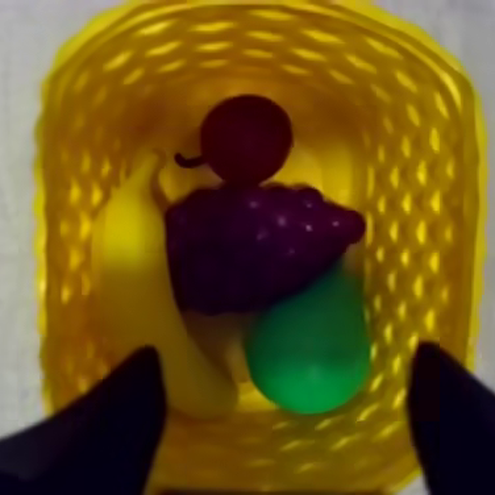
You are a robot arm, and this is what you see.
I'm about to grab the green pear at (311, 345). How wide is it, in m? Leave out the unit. 0.063
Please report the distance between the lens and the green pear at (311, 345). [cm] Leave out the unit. 23.4
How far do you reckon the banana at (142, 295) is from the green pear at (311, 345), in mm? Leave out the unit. 80
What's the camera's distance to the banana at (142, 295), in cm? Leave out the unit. 21.1
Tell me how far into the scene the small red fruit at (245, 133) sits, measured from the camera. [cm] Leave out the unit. 24.0
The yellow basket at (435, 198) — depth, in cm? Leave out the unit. 23.6
